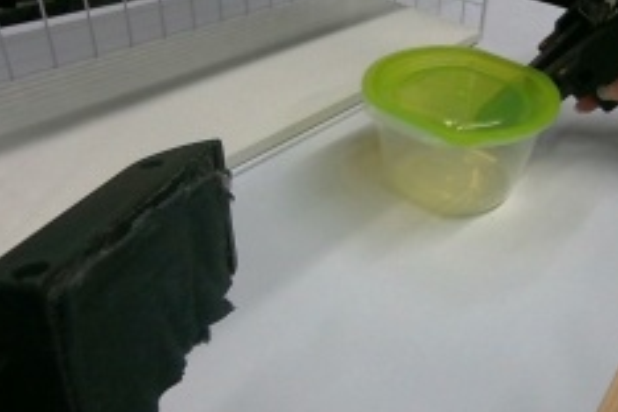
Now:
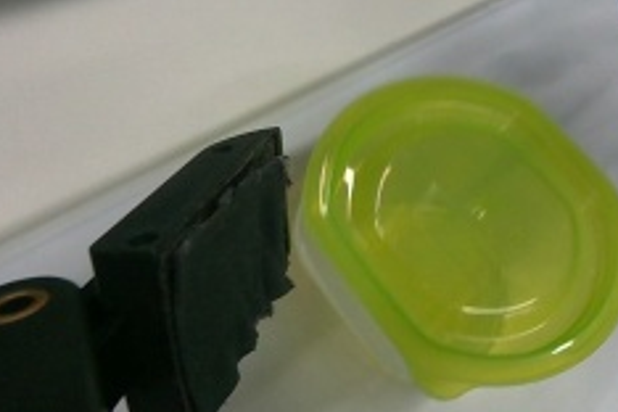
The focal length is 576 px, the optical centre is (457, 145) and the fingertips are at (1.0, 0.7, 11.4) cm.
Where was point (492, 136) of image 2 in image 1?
[460, 68]
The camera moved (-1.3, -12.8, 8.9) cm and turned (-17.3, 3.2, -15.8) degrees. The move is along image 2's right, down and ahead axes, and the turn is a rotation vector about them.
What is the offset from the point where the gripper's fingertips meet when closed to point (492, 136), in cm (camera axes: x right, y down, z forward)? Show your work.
In image 1: (460, 68)
Lens distortion: small
Without the rotation = (460, 68) rotated by (17.3, -3.2, 15.8) degrees = (475, -121)
Disparity in y = -121 − 136 = -257 px
Pixels from centre = -121 − 145 = -266 px
Depth = (focal length × move down − pixels from centre × move ahead) / disparity = (576 × (-12.8) − (-266) × 8.9) / (-257) = (-7372.8 − (-2367.4)) / (-257) = -5005.4 / (-257) = 19.5 cm
Right of the camera = (x − centre x) × depth / focal length = (492 − 457) × 19.5 / 576 = 1.2 cm
Down from the camera = (y − centre y) × depth / focal length = (136 − 145) × 19.5 / 576 = -0.3 cm
Offset = (right, down, depth) − fingertips = (1.2, -0.3, 19.5) − (1.0, 0.7, 11.4) = (0.2, -1.0, 8.1) cm
Would the fingertips close on that exact spot? no
